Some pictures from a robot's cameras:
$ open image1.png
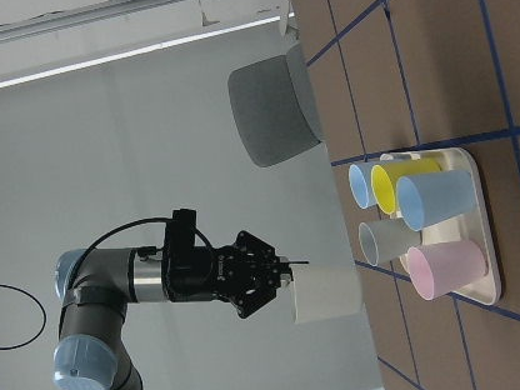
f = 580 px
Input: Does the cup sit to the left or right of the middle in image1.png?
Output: right
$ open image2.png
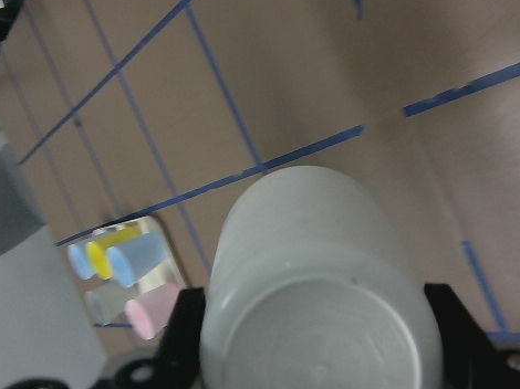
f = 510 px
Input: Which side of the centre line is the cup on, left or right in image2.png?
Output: left
